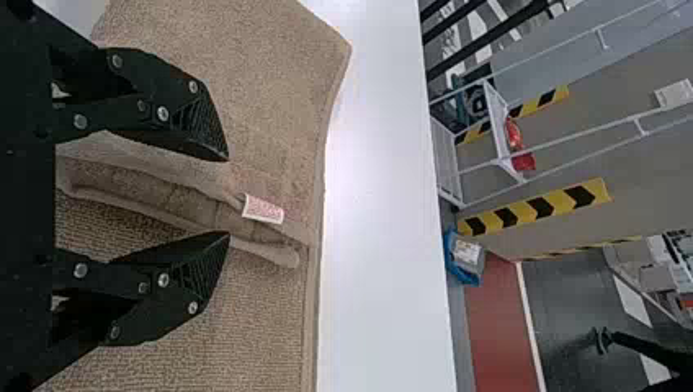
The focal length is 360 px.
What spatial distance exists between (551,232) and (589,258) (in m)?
3.232

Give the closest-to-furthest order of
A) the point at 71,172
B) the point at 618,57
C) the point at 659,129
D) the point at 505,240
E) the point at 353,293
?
the point at 71,172
the point at 353,293
the point at 659,129
the point at 618,57
the point at 505,240

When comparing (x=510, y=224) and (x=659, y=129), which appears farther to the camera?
(x=510, y=224)

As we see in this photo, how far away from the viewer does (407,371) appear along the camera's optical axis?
0.306 meters

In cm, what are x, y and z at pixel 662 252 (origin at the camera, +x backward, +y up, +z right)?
(-648.1, -106.7, 573.0)

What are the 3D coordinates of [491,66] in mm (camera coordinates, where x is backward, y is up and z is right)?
(-2439, 888, 963)

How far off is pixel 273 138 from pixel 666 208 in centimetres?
224.7

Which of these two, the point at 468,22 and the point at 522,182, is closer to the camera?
the point at 522,182

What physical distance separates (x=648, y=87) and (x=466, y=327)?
149.6 cm

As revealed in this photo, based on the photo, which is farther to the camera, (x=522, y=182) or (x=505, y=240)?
(x=505, y=240)

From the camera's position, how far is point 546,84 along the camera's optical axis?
208.9 centimetres

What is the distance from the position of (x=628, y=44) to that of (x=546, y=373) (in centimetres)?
215.8

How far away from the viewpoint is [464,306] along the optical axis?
6.495 feet

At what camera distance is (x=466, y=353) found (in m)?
1.833

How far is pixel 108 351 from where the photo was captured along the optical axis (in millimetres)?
170

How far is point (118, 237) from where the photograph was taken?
0.634 ft

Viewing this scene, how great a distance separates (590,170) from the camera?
173.8cm

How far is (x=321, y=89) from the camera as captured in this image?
0.334 metres

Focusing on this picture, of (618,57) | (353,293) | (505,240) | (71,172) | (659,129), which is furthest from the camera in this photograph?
(505,240)

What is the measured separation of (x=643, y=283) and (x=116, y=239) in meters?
8.385

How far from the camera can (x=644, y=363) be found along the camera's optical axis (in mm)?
4952

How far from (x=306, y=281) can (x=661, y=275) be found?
8320mm

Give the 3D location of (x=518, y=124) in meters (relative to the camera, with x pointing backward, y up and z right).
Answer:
(-2.137, 0.421, 1.011)
